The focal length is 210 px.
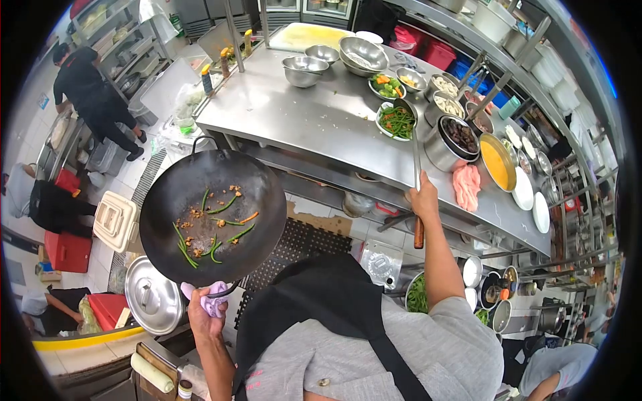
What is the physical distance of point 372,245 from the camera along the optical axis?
1.032 m

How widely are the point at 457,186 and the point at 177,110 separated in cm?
129.4

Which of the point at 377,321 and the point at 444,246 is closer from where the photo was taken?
the point at 377,321

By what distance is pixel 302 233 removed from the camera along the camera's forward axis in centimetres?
135.6

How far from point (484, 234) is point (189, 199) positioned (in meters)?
1.450

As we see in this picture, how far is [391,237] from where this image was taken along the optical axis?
1.375 meters

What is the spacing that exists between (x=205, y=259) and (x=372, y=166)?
0.566m

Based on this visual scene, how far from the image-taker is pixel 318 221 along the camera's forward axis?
1380 millimetres

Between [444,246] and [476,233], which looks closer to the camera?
[444,246]

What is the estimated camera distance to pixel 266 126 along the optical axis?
64.8cm

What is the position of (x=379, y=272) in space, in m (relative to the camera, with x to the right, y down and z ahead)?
(0.324, 0.346, 0.992)

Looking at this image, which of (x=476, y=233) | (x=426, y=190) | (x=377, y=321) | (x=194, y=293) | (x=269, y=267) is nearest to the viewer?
(x=377, y=321)

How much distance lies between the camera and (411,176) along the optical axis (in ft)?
2.073

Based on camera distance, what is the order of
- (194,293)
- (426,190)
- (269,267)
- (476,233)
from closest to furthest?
(194,293)
(426,190)
(476,233)
(269,267)

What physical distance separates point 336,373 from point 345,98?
798 mm

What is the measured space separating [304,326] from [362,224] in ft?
3.922

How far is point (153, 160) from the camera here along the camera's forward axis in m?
1.420

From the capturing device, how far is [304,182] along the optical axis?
1.249m

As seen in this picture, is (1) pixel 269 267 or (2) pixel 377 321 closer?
(2) pixel 377 321

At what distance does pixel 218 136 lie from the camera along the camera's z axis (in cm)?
82.3

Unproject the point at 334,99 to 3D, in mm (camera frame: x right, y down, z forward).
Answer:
(63, -395, 692)

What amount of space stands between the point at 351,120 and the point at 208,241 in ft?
1.996

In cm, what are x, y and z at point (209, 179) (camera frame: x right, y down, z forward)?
(-36.5, -8.7, 62.9)
